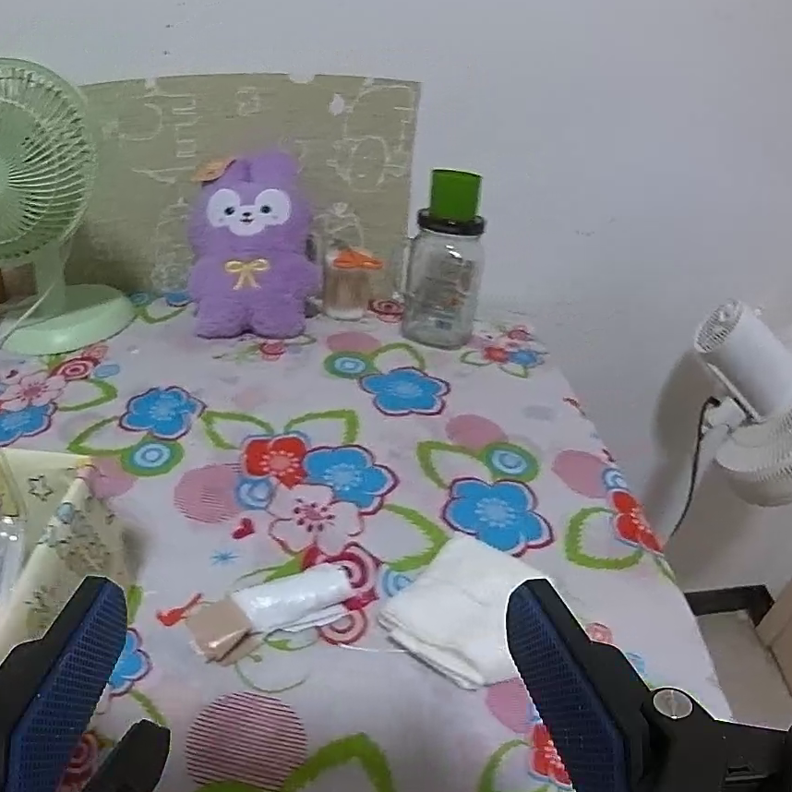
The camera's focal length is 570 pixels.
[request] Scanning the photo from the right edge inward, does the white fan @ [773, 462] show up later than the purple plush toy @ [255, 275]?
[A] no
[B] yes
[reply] A
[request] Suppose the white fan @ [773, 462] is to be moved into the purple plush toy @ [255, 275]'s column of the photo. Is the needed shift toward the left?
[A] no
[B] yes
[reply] B
